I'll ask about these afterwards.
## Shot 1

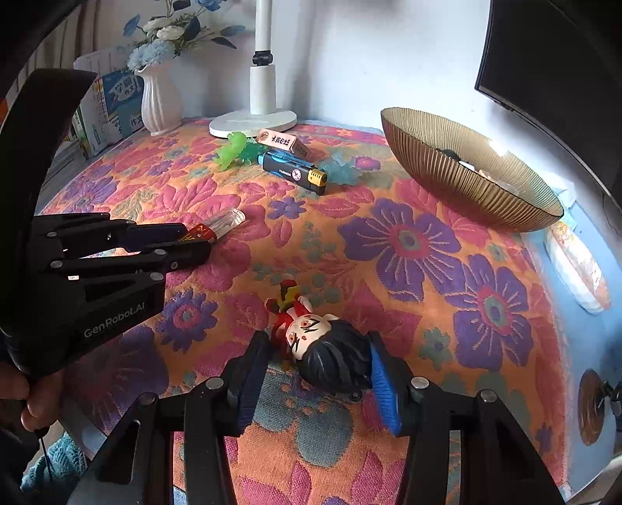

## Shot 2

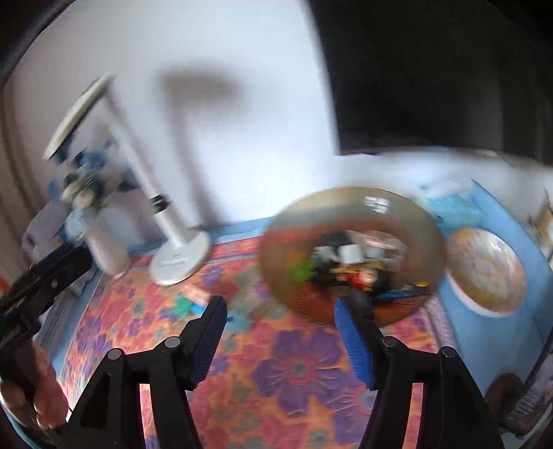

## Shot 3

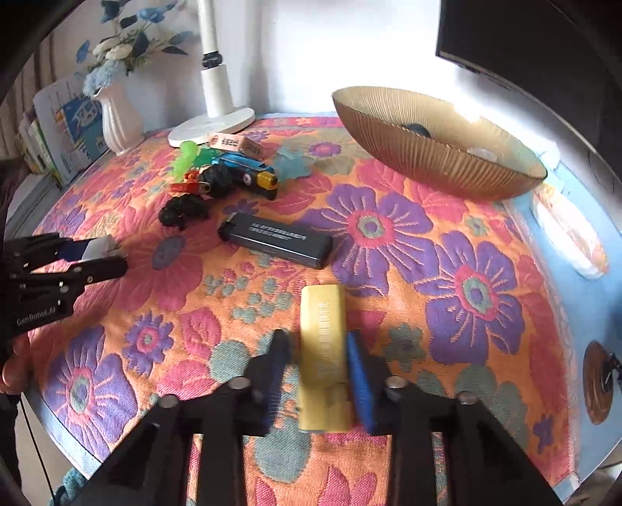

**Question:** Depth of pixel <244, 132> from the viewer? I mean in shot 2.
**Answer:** 14.5in

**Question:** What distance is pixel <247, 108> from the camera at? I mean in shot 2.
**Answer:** 13.2in

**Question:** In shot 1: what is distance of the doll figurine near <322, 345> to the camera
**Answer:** 3.9in

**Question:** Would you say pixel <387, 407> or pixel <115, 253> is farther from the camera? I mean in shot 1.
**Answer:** Pixel <115, 253>

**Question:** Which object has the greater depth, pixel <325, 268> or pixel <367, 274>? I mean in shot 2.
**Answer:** Pixel <325, 268>

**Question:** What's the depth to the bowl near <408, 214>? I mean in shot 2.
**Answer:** 11.9in

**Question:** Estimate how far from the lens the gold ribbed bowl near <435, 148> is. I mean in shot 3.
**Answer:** 5.4in

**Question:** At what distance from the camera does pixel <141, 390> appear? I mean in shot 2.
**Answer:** 8.8in

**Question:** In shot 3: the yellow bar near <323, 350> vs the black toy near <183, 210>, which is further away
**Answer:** The black toy

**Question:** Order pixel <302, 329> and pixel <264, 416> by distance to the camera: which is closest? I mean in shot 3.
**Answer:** Pixel <264, 416>

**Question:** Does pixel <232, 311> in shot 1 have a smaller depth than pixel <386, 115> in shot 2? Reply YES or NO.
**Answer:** YES

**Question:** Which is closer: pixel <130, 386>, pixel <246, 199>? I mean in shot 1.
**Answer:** Pixel <130, 386>

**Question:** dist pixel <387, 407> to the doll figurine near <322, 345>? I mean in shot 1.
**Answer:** 1.5in

